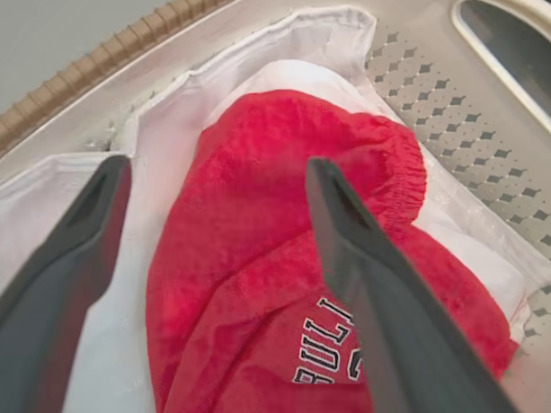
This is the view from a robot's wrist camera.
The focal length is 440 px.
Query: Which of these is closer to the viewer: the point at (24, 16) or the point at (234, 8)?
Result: the point at (234, 8)
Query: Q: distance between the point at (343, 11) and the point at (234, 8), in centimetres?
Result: 5.8 cm
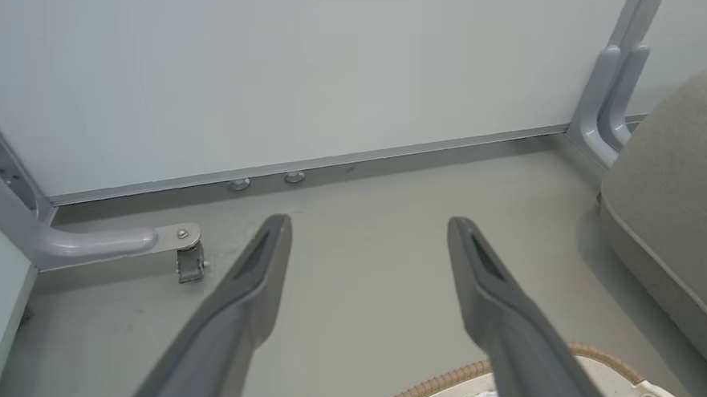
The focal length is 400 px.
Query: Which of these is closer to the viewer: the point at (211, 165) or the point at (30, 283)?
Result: the point at (30, 283)
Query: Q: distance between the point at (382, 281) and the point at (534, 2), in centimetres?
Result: 44.6 cm
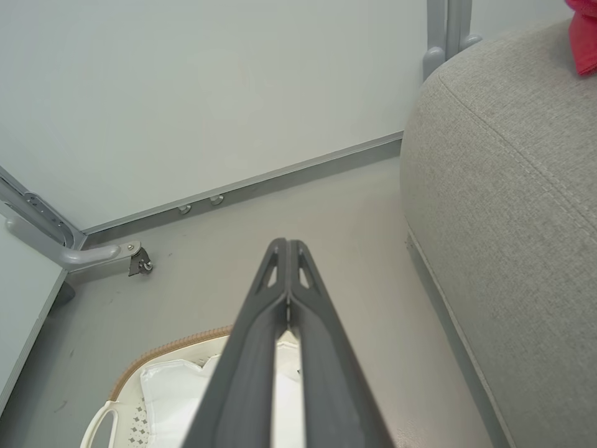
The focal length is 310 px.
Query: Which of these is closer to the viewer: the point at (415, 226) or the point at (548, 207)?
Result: the point at (548, 207)
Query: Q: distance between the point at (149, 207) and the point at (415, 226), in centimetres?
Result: 60.2 cm
